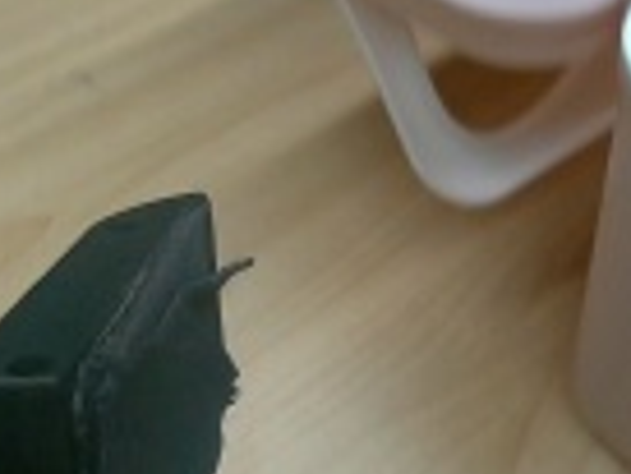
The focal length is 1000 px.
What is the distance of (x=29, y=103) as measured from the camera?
1.285 feet

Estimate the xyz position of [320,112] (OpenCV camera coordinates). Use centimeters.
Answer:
(0.3, -4.6, 37.7)

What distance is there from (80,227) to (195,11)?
0.12 meters

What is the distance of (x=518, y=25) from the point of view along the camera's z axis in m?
0.23

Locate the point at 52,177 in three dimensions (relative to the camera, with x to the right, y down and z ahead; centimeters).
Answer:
(-8.9, -2.0, 36.5)

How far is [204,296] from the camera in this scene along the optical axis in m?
0.10

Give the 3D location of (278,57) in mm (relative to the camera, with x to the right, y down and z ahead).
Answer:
(-13, -69, 400)

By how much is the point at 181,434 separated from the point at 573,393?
20.0 centimetres

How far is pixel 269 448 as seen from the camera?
284 millimetres

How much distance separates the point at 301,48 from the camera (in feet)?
1.32

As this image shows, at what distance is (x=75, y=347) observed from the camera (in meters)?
0.08

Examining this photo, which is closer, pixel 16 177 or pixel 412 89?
pixel 412 89

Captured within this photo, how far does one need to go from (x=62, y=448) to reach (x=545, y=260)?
0.26 m

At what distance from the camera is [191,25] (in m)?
0.42

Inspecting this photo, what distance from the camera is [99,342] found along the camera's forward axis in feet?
0.26

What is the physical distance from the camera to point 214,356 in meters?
0.10

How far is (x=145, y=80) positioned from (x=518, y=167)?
168 mm

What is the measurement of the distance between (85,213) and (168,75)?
7.3 centimetres

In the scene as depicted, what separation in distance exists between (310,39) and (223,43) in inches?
1.35
